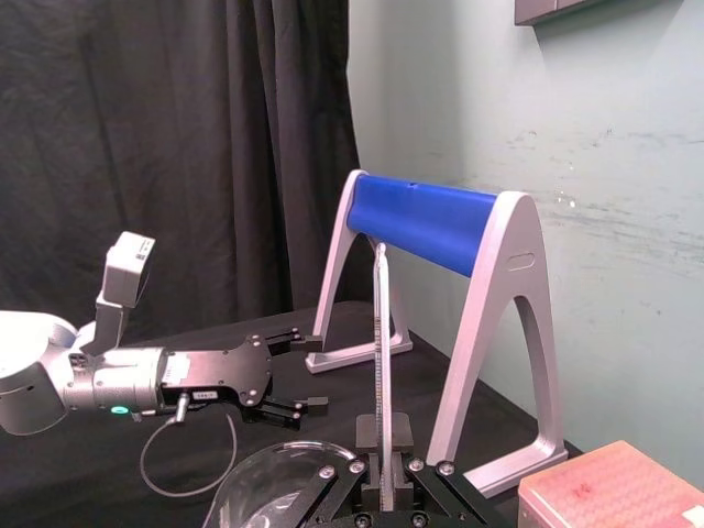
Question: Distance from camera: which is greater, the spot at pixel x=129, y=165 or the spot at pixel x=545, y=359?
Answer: spot at pixel x=129, y=165

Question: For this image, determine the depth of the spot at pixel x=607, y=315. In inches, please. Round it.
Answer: 27

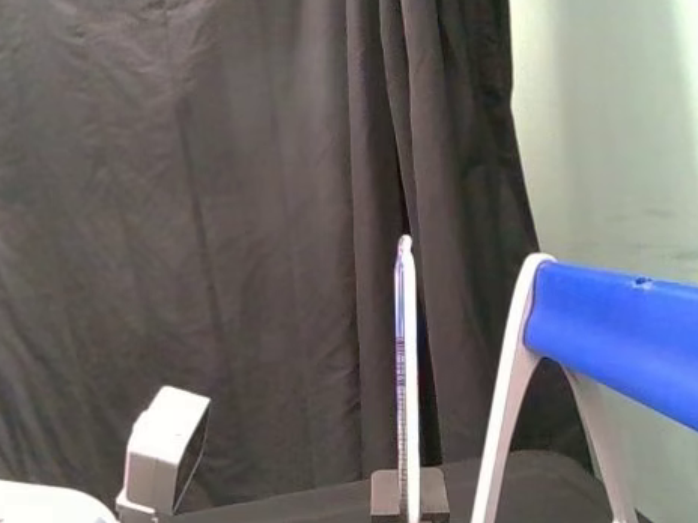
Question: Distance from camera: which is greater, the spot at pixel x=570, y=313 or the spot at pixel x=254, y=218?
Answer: spot at pixel x=254, y=218

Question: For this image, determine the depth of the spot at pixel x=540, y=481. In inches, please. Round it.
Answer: 26

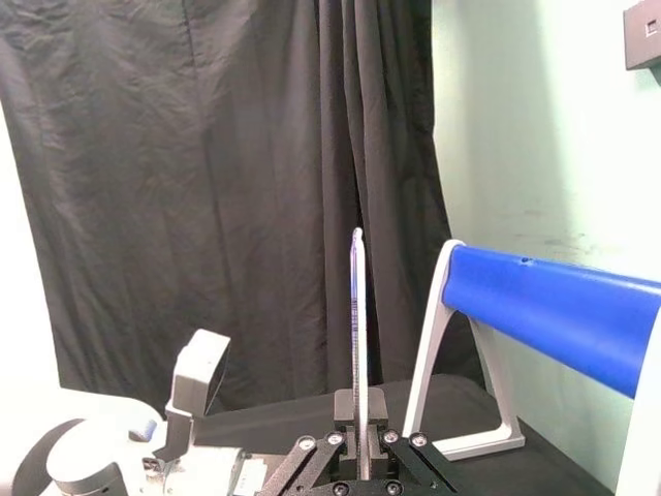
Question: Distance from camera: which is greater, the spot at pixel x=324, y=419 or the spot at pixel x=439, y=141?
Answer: spot at pixel x=439, y=141

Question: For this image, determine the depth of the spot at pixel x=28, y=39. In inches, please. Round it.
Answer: 51

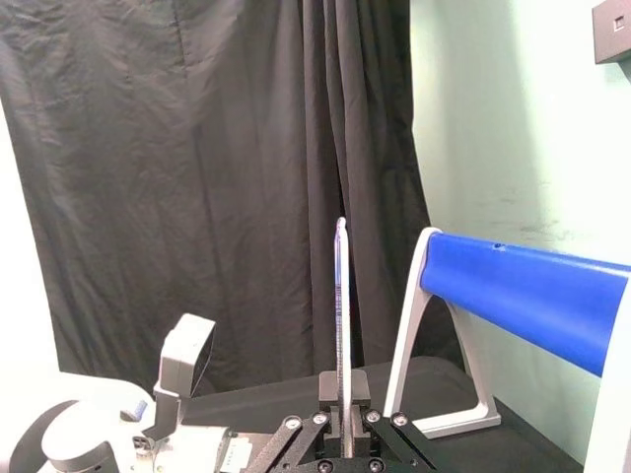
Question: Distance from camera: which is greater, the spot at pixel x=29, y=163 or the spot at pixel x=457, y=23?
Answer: spot at pixel x=29, y=163

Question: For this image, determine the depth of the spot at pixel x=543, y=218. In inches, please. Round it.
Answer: 32

